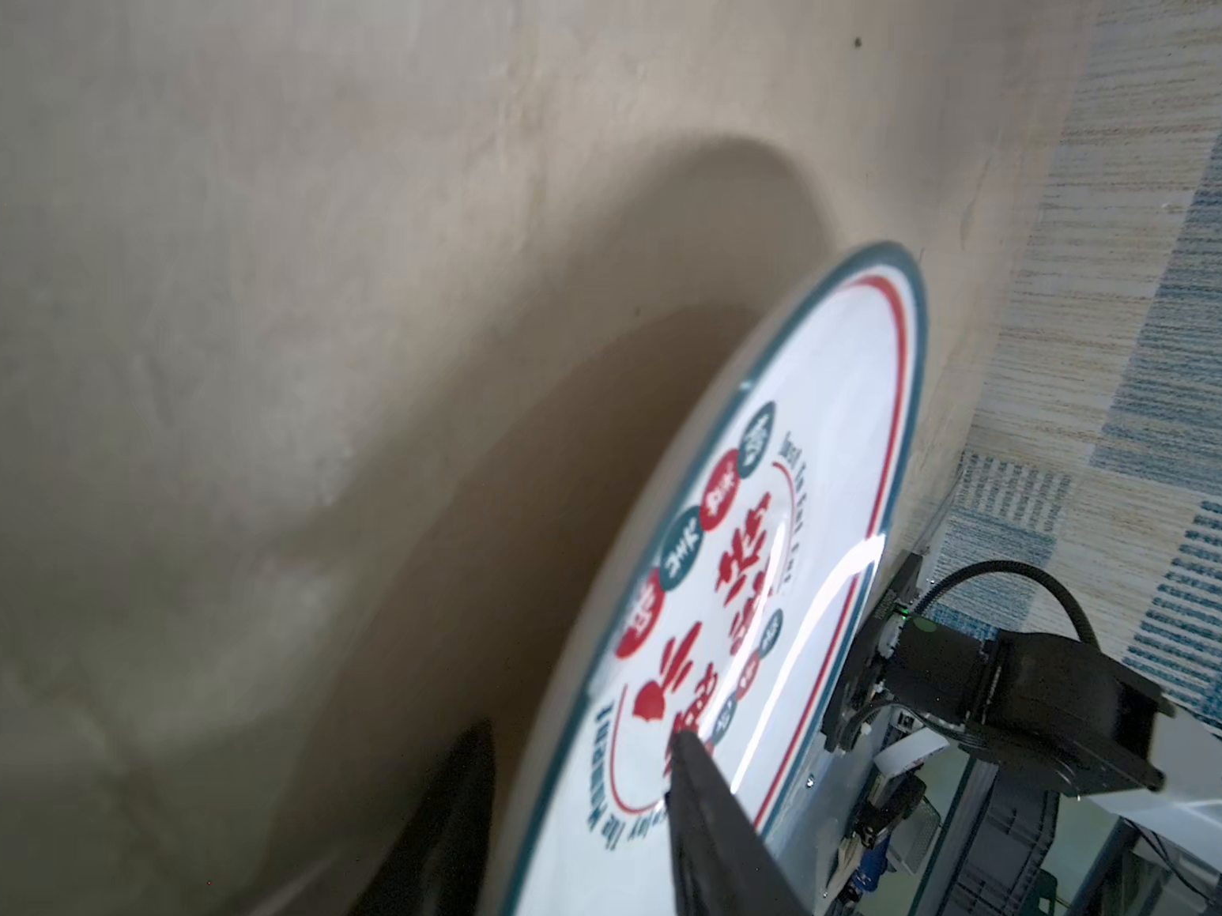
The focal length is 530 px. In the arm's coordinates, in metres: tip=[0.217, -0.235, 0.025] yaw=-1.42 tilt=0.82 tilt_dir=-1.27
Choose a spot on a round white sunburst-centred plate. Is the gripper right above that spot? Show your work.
Round white sunburst-centred plate: pixel (722, 610)
Going straight down, the gripper lands at: (580, 755)
Offset right in the image ≈ 0.051 m
Offset up in the image ≈ 0.002 m
Image right, in the arm's axes = (cos(yaw), sin(yaw)) = (cos(-1.42), sin(-1.42)) = (0.150, -0.989)
Image up, in the arm's axes = (-sin(yaw), cos(yaw)) = (0.989, 0.150)
Move = offset right * image right + offset up * image up = 0.051 * (0.150, -0.989) + 0.002 * (0.989, 0.150) = (0.010, -0.050) m
Goal = tip + move = (0.217, -0.235) + (0.010, -0.050) = (0.227, -0.285) m
Length of the move = sqrt(0.010^2 + (-0.050)^2) = 0.051 m
Lined up (within 0.02 m)? 0.051 >= 0.02, so no
